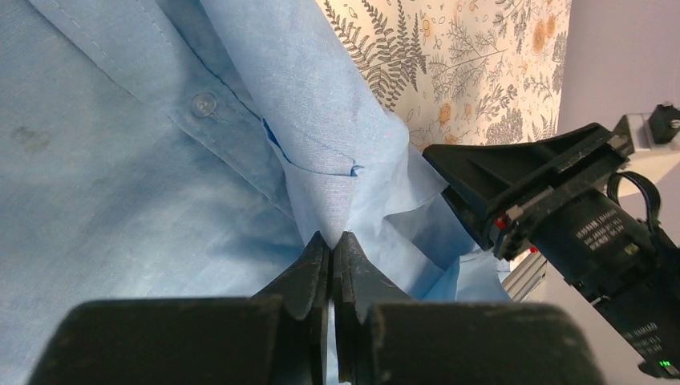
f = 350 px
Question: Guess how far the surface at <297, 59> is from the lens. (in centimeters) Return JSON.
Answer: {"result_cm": 13.6}

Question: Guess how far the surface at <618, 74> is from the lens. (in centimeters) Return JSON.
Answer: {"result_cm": 50.5}

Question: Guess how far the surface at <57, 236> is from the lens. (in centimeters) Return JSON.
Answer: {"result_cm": 13.9}

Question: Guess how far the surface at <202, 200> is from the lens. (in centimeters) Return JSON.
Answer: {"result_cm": 17.5}

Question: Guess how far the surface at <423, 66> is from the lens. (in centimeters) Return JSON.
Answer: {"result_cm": 29.7}

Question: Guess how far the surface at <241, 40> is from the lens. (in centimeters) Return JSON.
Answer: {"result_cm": 13.2}

